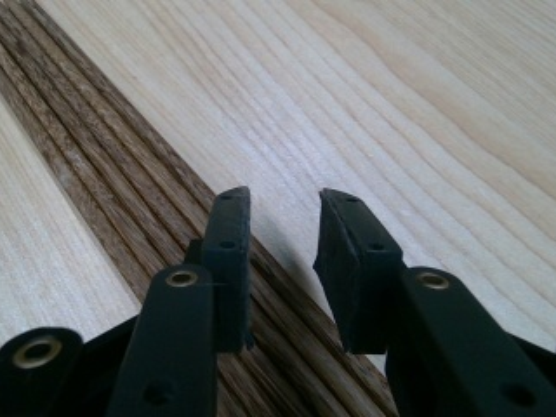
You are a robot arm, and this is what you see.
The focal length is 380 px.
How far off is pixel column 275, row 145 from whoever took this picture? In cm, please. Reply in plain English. Pixel column 275, row 145 appears at a camera distance of 13.7 cm.
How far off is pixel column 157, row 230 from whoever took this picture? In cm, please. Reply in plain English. Pixel column 157, row 230 appears at a camera distance of 12.0 cm.
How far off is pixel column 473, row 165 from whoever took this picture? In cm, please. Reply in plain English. Pixel column 473, row 165 appears at a camera distance of 14.1 cm.
